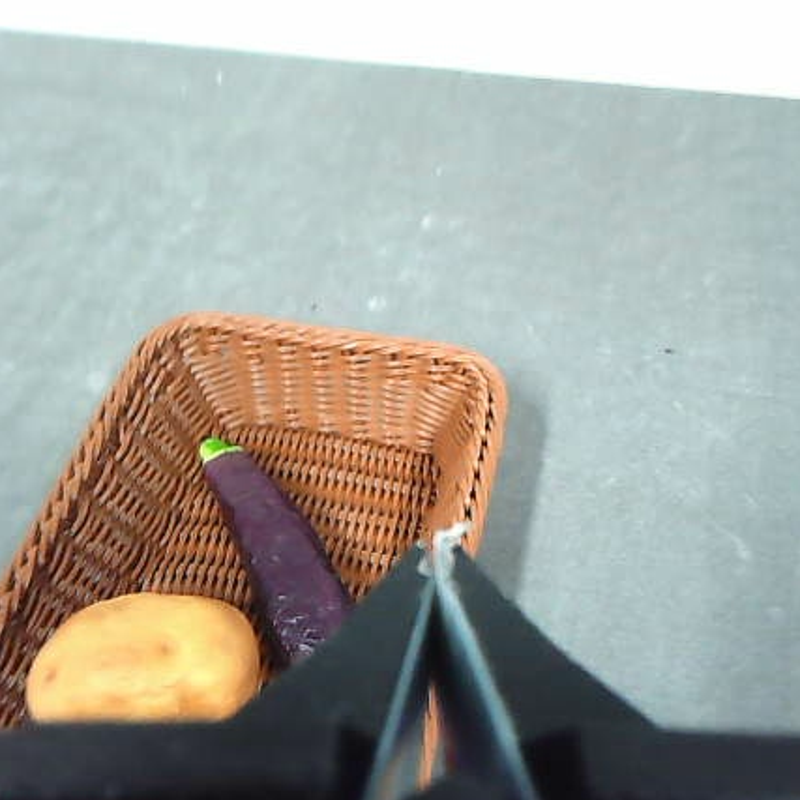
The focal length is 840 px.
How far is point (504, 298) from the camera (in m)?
0.538
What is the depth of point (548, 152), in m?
0.628
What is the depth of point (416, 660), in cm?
9.8
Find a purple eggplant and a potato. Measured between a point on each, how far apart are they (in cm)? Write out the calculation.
Purple eggplant: at (276, 548), depth ≈ 37.5 cm
Potato: at (145, 656), depth ≈ 32.4 cm
Gap in the image plane ≈ 5.1 cm
Depth gap = 37.5 - 32.4 = 5.1 cm
Distance = √(gap in the image plane² + depth gap²) = √(5.1² + 5.1²) = 7.2 cm
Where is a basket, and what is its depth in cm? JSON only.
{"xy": [340, 392], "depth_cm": 44.7}
